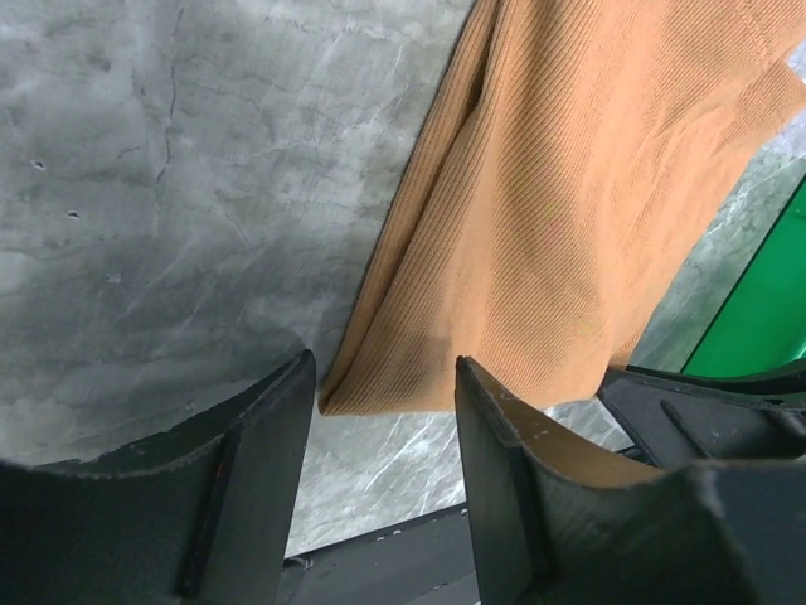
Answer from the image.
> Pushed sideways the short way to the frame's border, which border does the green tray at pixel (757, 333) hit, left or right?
right
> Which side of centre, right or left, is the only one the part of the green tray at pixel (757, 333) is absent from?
left
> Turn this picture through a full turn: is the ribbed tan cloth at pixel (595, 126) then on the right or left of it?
right
